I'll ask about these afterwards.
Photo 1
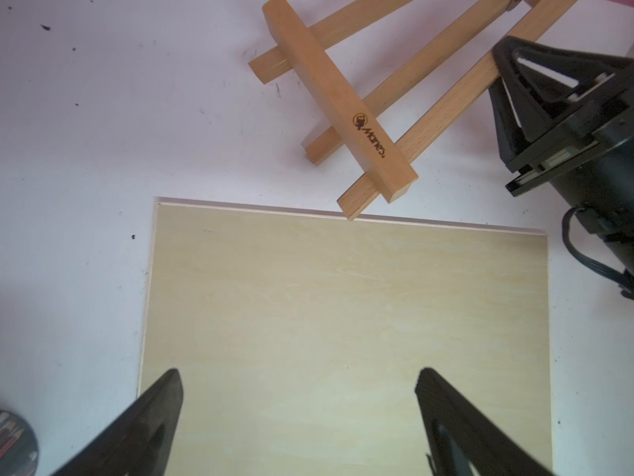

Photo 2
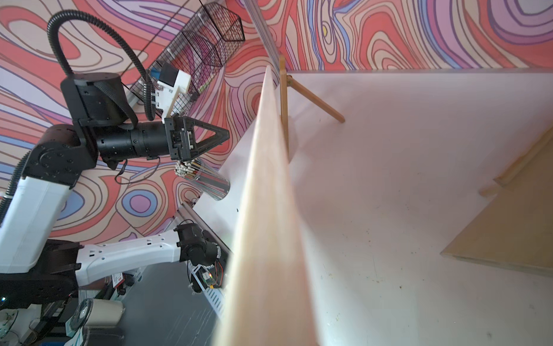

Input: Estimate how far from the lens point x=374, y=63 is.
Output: 0.716 meters
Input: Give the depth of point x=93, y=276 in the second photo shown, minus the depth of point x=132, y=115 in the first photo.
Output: 0.130 meters
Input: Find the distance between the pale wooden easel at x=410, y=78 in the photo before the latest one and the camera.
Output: 0.243 meters
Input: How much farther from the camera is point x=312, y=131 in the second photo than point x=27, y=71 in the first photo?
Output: 0.430 meters
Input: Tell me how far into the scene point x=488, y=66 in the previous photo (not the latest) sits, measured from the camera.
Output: 0.216 meters
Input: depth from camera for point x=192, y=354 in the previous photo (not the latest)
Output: 0.255 meters
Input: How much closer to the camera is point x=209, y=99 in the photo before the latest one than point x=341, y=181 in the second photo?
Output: 0.265 meters
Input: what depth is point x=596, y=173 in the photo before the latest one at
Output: 0.190 meters
